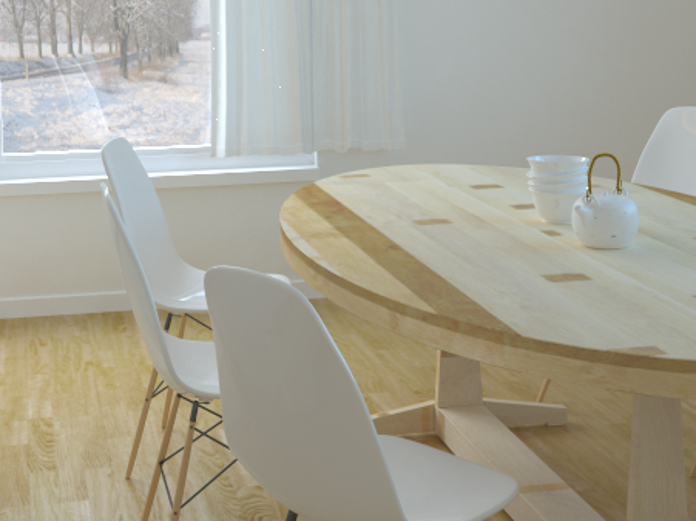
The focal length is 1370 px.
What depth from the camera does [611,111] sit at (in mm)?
5823

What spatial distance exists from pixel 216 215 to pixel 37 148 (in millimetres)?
766

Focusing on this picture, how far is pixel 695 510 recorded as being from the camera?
11.8 feet

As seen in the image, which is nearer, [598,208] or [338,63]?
[598,208]

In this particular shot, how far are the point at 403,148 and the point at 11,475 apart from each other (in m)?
2.42

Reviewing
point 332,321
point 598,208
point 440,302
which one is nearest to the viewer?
point 440,302

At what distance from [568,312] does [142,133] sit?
3.17m

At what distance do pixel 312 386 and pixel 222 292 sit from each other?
0.71 feet

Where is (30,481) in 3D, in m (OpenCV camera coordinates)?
(-0.86, 0.59, 3.75)

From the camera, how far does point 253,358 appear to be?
88.4 inches

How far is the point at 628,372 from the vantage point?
7.73 feet

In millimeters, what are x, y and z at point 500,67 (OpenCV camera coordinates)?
(632, -801, 5663)

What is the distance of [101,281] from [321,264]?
262 cm

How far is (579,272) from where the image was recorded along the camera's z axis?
115 inches

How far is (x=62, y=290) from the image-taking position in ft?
17.8

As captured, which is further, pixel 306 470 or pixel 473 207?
pixel 473 207

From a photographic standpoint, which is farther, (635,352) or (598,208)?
(598,208)

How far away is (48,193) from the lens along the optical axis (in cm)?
528

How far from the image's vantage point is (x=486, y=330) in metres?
2.51

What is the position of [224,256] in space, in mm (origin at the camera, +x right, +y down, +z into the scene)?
(-500, -16, 5556)

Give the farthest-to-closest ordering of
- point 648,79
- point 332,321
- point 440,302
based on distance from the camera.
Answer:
point 648,79
point 332,321
point 440,302

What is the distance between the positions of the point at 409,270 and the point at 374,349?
204 cm

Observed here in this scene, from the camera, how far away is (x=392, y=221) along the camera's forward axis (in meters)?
3.48
